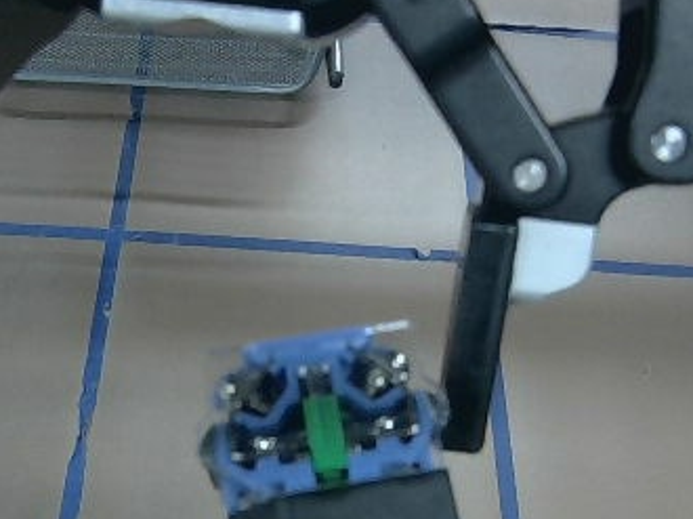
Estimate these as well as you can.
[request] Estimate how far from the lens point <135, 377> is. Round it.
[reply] Somewhere near 56 cm.
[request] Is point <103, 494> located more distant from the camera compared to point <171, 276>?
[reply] No.
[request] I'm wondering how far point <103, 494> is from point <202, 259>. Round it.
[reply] My estimate is 17 cm.
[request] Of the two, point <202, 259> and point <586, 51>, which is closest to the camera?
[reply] It looks like point <202, 259> is nearer.
